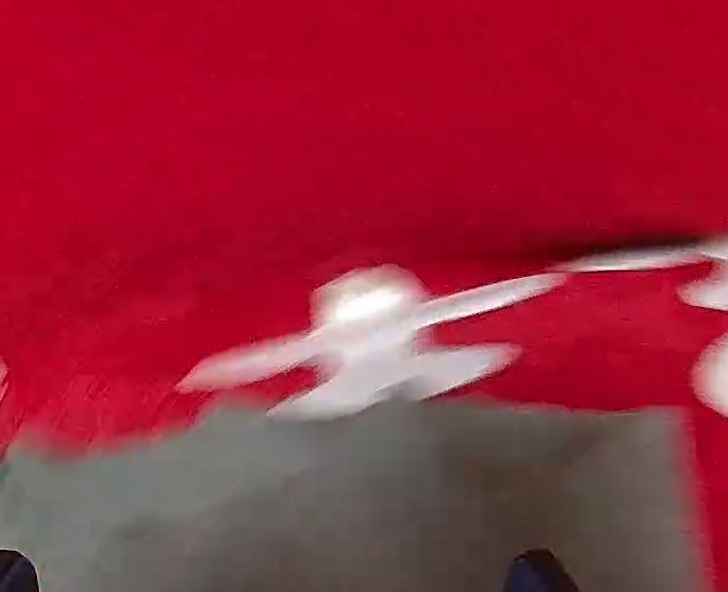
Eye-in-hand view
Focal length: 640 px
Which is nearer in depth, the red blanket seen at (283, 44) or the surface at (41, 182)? The red blanket seen at (283, 44).
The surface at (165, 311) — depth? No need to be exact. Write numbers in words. Twelve inches.
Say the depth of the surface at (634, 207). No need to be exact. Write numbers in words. Ten inches.
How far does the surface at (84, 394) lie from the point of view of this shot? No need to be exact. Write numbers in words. Thirteen inches.
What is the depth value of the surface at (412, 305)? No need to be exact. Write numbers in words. Twelve inches.
